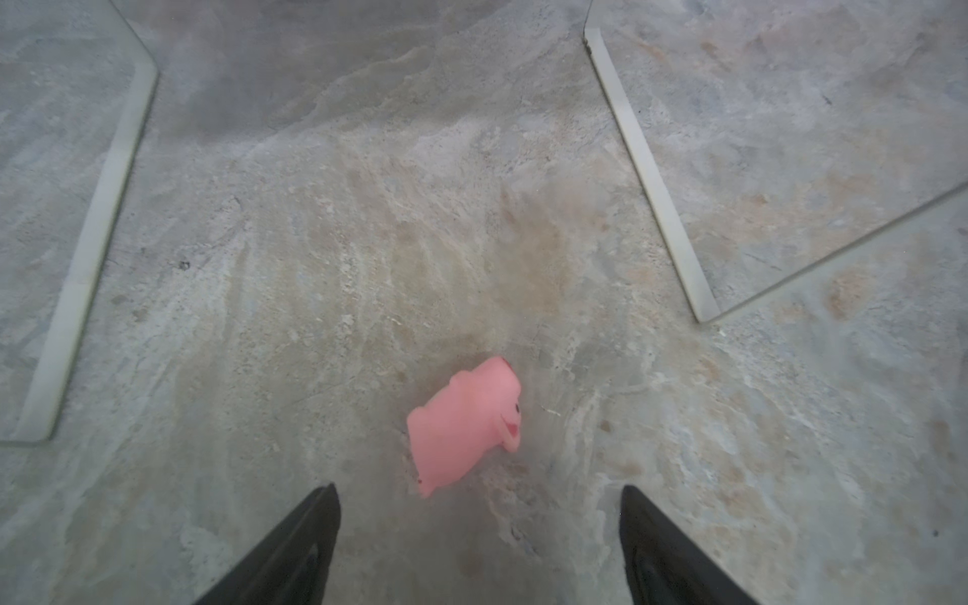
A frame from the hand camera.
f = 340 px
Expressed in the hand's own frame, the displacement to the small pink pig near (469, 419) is zero centimetres left, one centimetre up and two centimetres forward.
